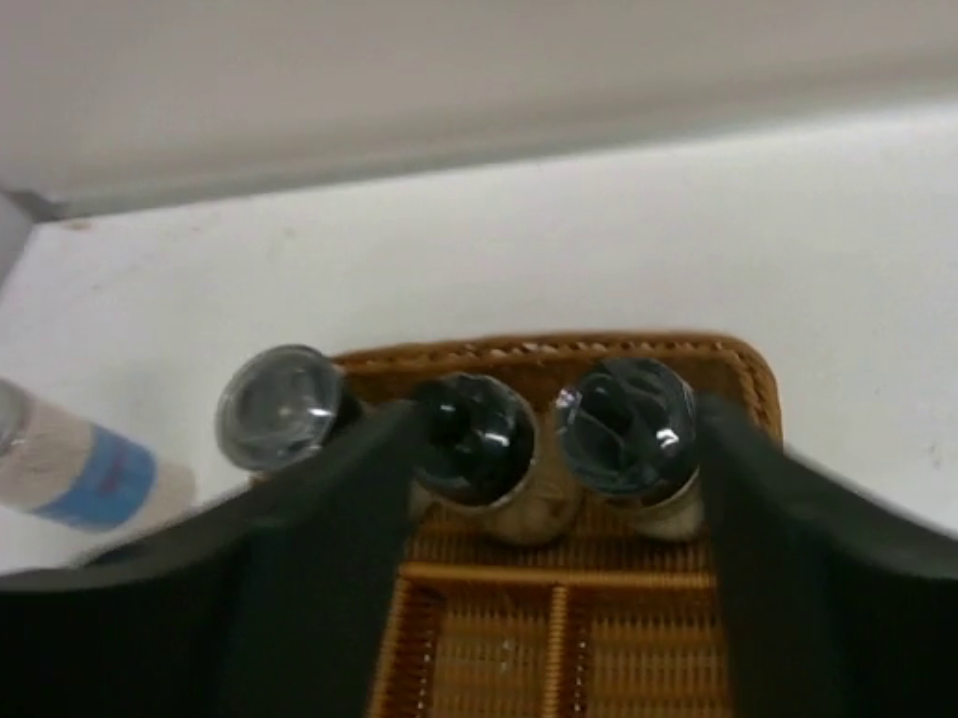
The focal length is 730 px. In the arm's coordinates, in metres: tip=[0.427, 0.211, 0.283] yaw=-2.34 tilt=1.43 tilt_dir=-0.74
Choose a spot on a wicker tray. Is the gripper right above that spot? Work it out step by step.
Wicker tray: at (577, 646)
Spot straight below the gripper: (704, 627)
Gap right in the image ≈ -0.058 m
Gap up in the image ≈ -0.010 m
Image right, in the arm's axes = (cos(yaw), sin(yaw)) = (cos(-2.34), sin(-2.34)) = (-0.696, -0.718)
Image up, in the arm's axes = (-sin(yaw), cos(yaw)) = (0.718, -0.696)
Move = gap right × image right + gap up × image up = -0.058 × (-0.696, -0.718) + (-0.010) × (0.718, -0.696) = (0.033, 0.049) m
New position = tip + move = (0.427, 0.211) + (0.033, 0.049) = (0.460, 0.260) m
Distance to move = √(0.033² + 0.049²) = 0.059 m
Lined up (within 0.02 m)? 0.059 ≥ 0.02, so no
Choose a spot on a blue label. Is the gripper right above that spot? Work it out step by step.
Blue label: at (114, 484)
Spot straight below the gripper: (704, 627)
Gap right in the image ≈ -0.337 m
Gap up in the image ≈ 0.086 m
Image right, in the arm's axes = (cos(yaw), sin(yaw)) = (cos(-2.34), sin(-2.34)) = (-0.696, -0.718)
Image up, in the arm's axes = (-sin(yaw), cos(yaw)) = (0.718, -0.696)
Move = gap right × image right + gap up × image up = -0.337 × (-0.696, -0.718) + 0.086 × (0.718, -0.696) = (0.296, 0.182) m
New position = tip + move = (0.427, 0.211) + (0.296, 0.182) = (0.723, 0.393) m
Distance to move = √(0.296² + 0.182²) = 0.347 m
Lined up (within 0.02 m)? 0.347 ≥ 0.02, so no
